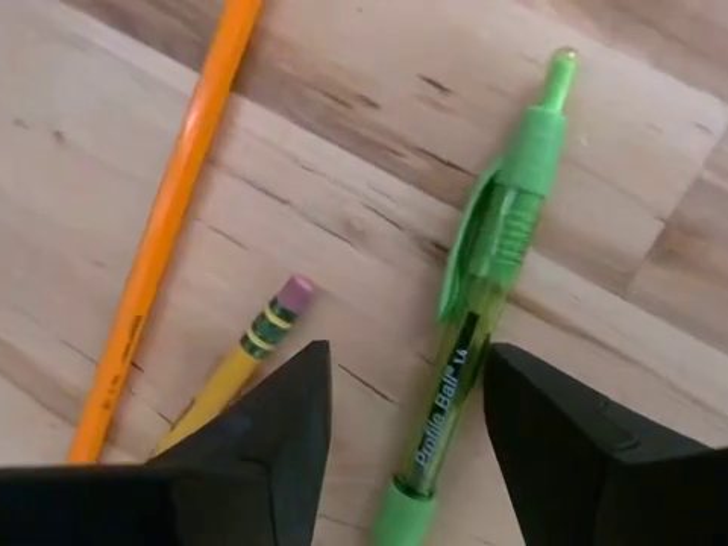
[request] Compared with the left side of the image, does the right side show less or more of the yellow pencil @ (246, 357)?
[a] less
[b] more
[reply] a
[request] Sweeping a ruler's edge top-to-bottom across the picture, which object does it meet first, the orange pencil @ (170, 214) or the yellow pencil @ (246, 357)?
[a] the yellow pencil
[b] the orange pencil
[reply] b
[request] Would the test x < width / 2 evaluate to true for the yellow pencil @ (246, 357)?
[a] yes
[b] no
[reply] a
